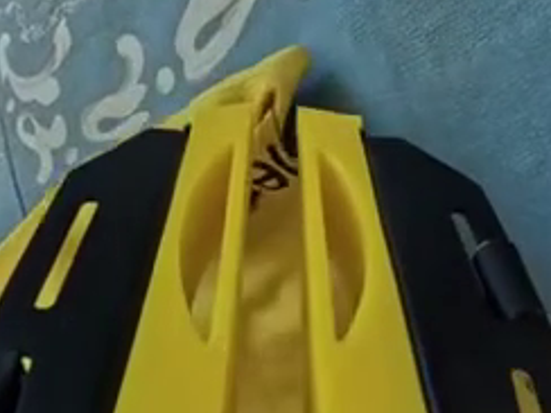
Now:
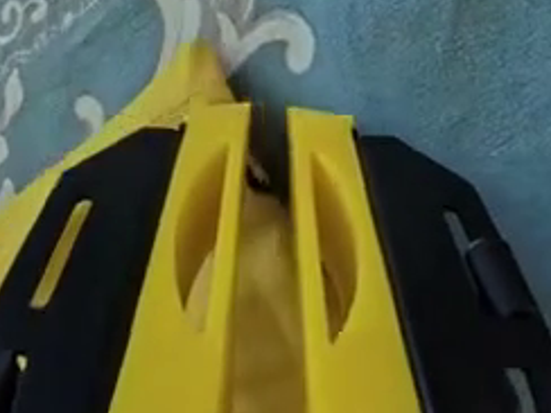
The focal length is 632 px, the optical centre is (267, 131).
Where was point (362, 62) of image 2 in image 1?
out of view
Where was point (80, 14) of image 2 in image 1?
out of view
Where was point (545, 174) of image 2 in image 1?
[524, 62]
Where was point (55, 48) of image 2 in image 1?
out of view
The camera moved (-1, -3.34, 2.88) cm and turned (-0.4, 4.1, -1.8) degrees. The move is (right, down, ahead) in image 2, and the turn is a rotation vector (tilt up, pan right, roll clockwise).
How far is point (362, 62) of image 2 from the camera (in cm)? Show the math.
In image 1: out of view, so can't triangulate
Depth by eye ≈ 19.4 cm
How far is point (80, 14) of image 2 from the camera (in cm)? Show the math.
In image 1: out of view, so can't triangulate
Depth by eye ≈ 24.5 cm
